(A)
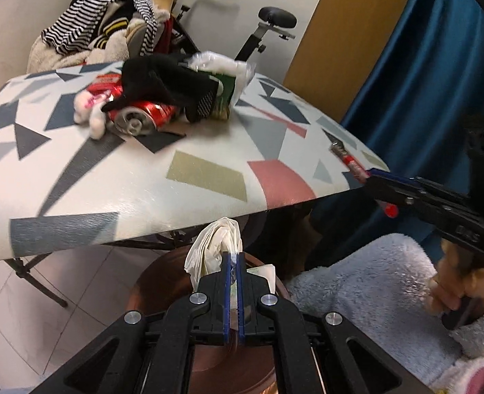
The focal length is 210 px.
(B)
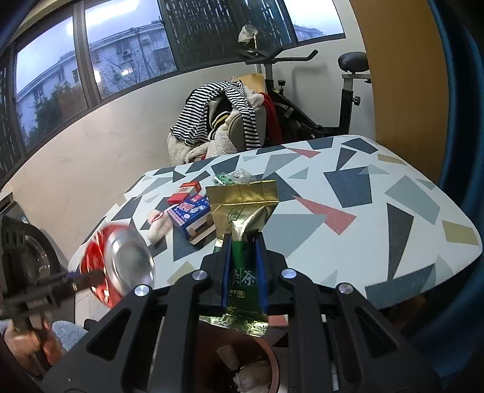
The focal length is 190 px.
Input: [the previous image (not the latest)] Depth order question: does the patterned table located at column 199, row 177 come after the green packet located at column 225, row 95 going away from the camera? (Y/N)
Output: N
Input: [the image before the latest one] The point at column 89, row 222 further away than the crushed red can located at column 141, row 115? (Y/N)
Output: N
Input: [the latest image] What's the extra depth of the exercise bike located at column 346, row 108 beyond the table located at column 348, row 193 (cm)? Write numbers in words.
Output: fifty centimetres
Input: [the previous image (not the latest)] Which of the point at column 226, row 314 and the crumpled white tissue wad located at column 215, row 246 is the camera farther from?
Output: the crumpled white tissue wad located at column 215, row 246
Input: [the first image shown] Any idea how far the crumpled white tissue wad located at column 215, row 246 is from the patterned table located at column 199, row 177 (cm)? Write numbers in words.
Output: eleven centimetres
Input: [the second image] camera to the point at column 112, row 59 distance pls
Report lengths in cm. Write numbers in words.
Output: eighty-eight centimetres
